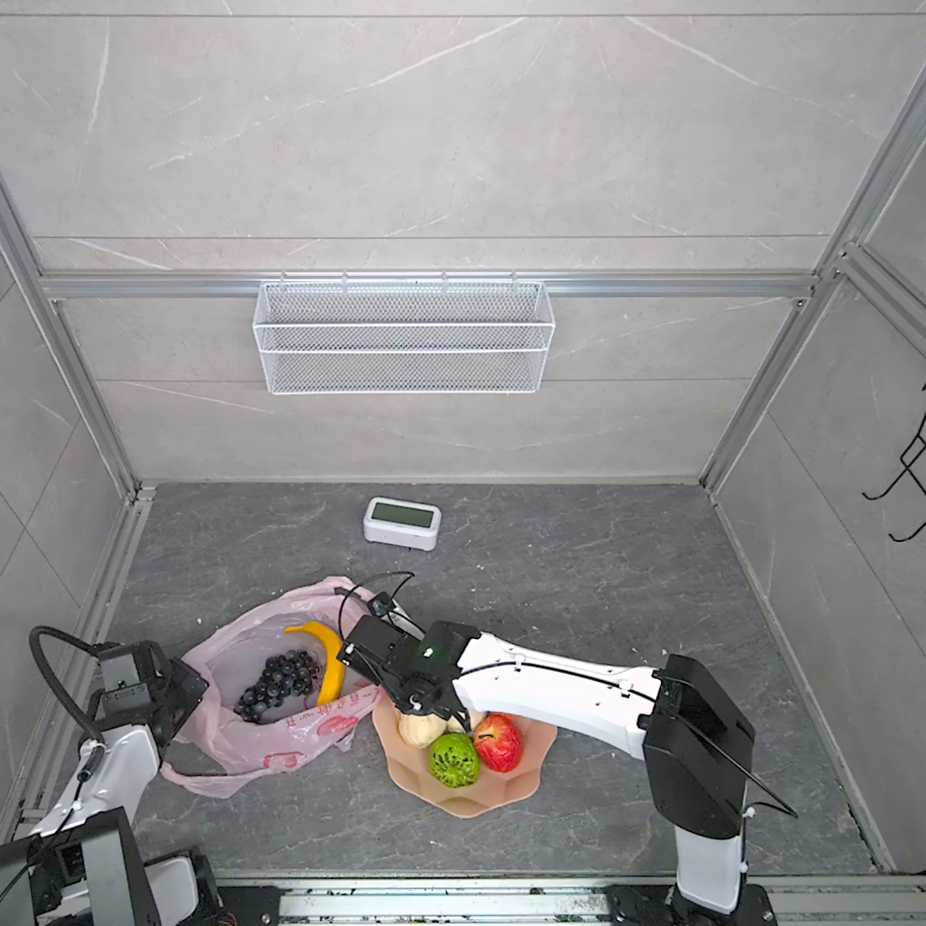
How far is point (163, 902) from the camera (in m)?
0.562
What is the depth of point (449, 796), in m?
0.818
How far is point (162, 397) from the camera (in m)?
1.114
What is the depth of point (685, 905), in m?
0.655
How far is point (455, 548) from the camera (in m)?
1.127
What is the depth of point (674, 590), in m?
1.075
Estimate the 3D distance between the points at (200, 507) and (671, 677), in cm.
94.0
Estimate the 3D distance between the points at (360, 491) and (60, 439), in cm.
54.1
